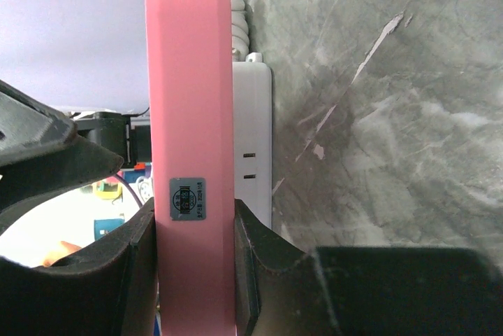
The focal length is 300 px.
**Question:** Should the gripper move to the right or to the left in order to pull away from the white power strip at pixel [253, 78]?
**Answer:** left

**Question:** Taking the pink block at pixel [188, 24] as the reference, is the white power strip closer or farther from the camera's point of view?
**Answer:** farther

